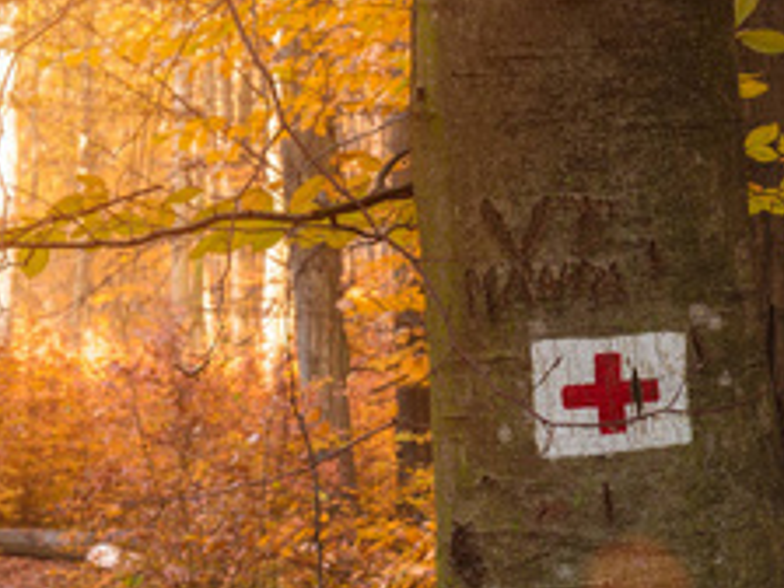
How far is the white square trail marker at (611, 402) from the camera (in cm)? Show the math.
Edges: (531, 395), (688, 395)
Actual size parallel to the image plane ≈ 21.1 cm
Apparent size = 688 − 531 = 157 px
Focal length ≈ 1150 px
Depth = focal length × actual size ÷ apparent size = 1150 × 21.1 ÷ 157 = 154.6 cm
